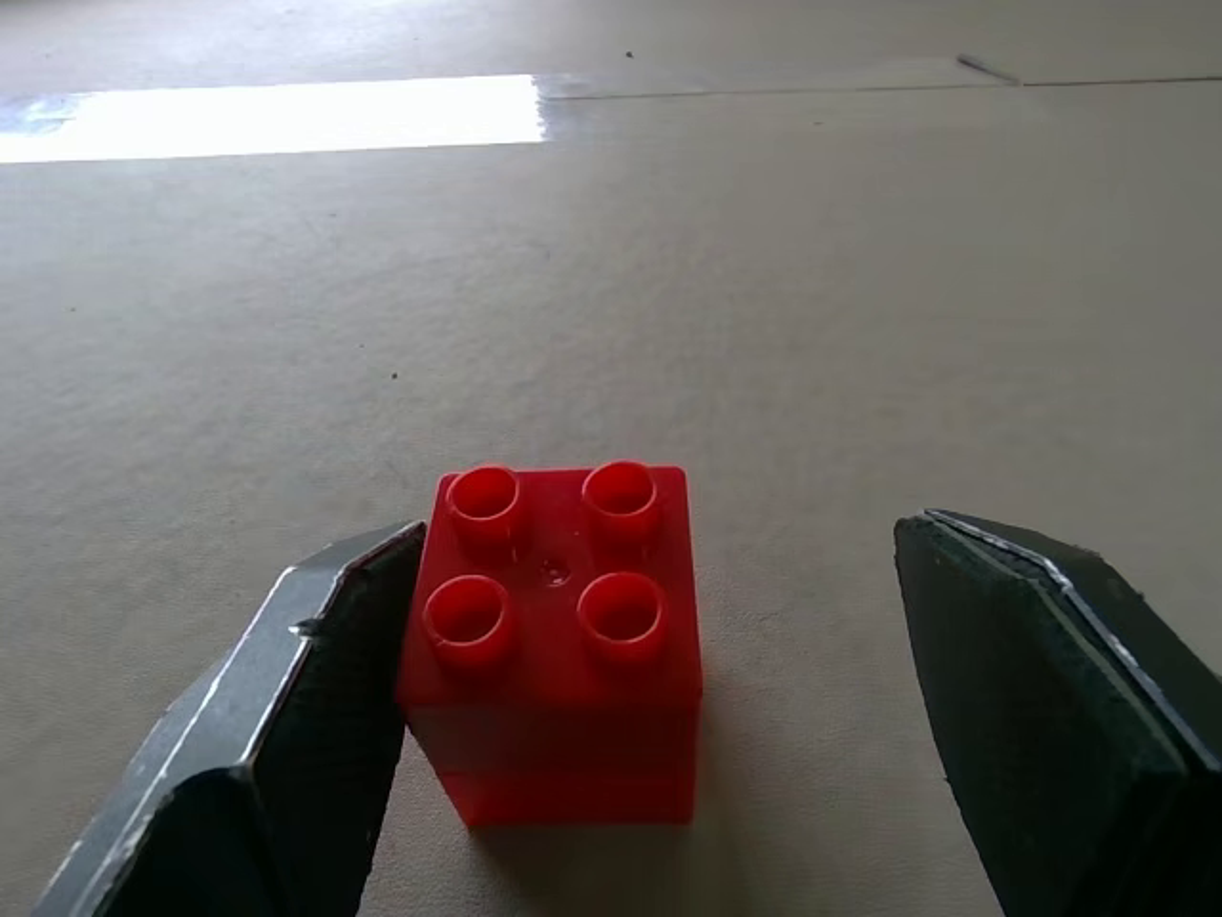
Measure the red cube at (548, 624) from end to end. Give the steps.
Real size ≈ 4.7 cm
Endpoints: (547, 471), (551, 823)
Size in the image = √((551 − 547)² + (823 − 471)²) = 352 px
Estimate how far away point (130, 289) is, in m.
0.205
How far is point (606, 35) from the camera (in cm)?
32.1
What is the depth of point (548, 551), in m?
0.087
